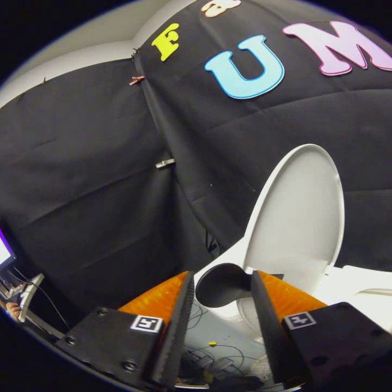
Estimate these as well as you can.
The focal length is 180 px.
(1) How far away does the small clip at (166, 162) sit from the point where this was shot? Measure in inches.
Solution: approx. 51.2 in
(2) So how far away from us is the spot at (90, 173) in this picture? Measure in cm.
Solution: approx. 95.2 cm
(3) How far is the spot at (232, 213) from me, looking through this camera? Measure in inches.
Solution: approx. 47.9 in
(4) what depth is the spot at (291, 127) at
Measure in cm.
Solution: approx. 58.7 cm
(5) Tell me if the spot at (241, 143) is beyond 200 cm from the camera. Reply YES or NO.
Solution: NO
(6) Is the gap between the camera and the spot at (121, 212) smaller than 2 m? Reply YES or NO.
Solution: YES
